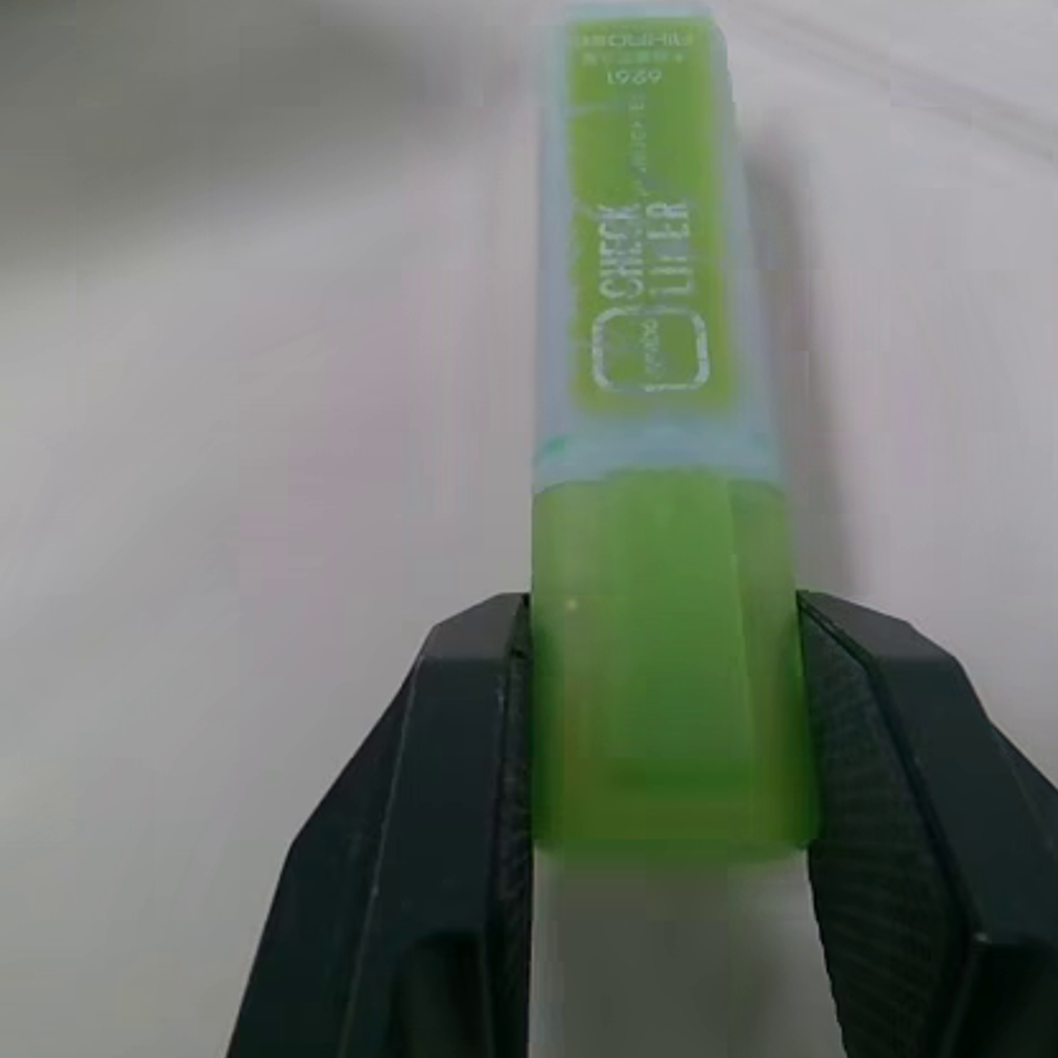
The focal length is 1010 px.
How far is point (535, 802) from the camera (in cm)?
8.1
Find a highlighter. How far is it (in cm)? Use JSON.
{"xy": [659, 431], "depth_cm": 9.6}
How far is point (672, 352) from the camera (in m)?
0.101
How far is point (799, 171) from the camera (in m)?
0.157
